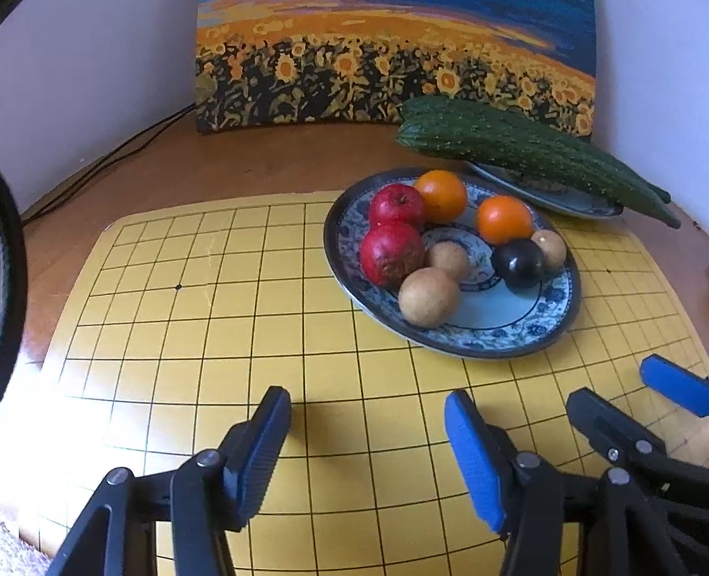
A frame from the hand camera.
Question: So how far is the point at (559, 298) from the point at (622, 230)? Measure in cm.
Answer: 17 centimetres

Question: Can you tell how far the point at (526, 258) is from the camera? Measure in cm.
Answer: 15 centimetres

Question: i need the depth for the point at (559, 298)
Measure in cm.
Answer: 15 centimetres

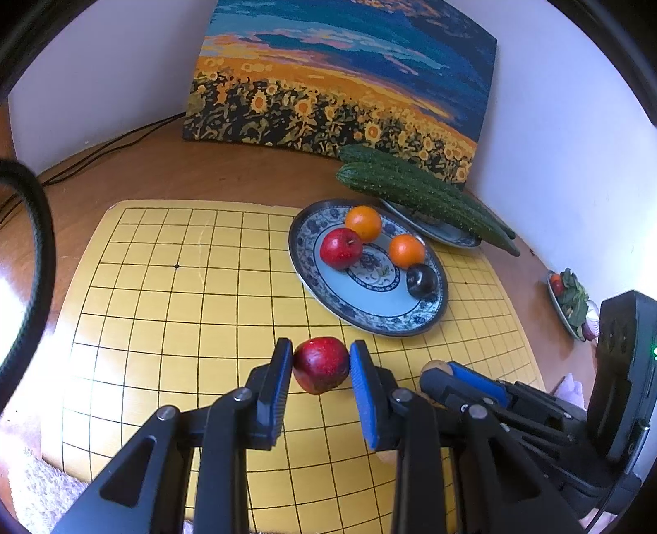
Question: So how far is the point at (396, 445) from the point at (523, 353)? Measure in cm.
Answer: 27 centimetres

Question: Can you tell how far the point at (523, 353) is from the camera? Measure in cm.
Answer: 22 centimetres

Question: i need the depth for the point at (226, 421)
Measure in cm.
Answer: 6 centimetres

